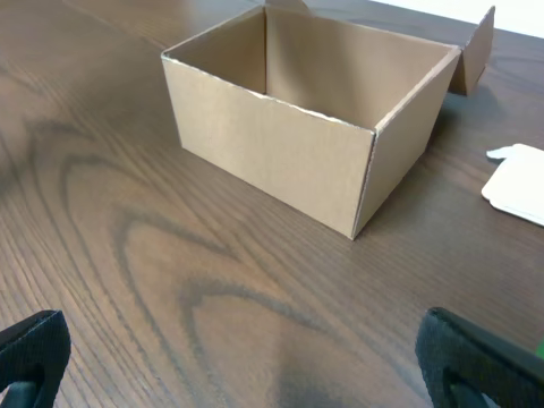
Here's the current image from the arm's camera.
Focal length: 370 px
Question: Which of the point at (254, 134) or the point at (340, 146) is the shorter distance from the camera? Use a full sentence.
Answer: In this photo, of the point at (254, 134) and the point at (340, 146), the one closer to the camera is the point at (340, 146).

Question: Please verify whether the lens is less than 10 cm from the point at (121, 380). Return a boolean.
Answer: False

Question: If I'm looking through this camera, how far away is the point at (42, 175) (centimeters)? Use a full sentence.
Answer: The camera is separated from the point at (42, 175) by 34.0 cm.

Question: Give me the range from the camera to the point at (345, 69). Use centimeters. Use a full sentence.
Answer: From the viewpoint of this photo, the point at (345, 69) is 36.3 cm away.

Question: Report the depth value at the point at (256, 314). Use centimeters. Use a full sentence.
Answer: Seen from the camera, the point at (256, 314) lies at a depth of 24.3 cm.

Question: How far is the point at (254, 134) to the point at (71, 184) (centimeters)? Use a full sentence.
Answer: The point at (254, 134) and the point at (71, 184) sit about 18.6 cm from each other.

